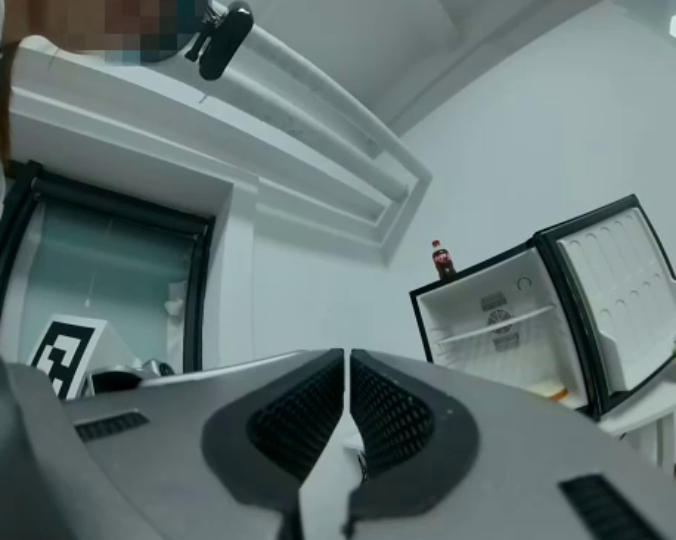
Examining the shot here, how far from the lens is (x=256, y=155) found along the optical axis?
995mm

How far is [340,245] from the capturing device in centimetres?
122.2

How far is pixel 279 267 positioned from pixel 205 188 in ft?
1.500

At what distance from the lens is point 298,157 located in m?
1.061

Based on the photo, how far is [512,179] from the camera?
947 millimetres

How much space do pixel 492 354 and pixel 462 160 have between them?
3.857 feet

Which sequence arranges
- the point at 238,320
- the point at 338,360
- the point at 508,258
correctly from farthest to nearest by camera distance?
the point at 238,320 > the point at 508,258 > the point at 338,360

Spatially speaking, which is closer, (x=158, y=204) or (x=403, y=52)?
(x=158, y=204)

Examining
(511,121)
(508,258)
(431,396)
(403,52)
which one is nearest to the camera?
(431,396)

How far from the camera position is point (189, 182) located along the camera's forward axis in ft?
2.538

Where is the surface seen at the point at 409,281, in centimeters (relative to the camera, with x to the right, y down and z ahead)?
(44.8, 7.5, 136.2)

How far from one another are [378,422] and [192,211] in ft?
3.691

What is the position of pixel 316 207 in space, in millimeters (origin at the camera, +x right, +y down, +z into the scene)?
(-124, -354, 1225)

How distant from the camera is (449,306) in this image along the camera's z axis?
72.7cm

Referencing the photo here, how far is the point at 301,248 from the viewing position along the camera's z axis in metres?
1.041

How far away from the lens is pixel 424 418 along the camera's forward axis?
60 millimetres

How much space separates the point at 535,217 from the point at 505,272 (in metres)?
0.603

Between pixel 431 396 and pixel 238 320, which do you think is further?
pixel 238 320

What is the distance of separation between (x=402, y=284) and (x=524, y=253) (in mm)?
945

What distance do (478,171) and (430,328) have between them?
1055mm

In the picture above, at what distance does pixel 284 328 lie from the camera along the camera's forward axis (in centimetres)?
82.6

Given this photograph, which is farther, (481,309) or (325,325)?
(325,325)

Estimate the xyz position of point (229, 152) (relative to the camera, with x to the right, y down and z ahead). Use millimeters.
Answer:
(-544, -563, 950)
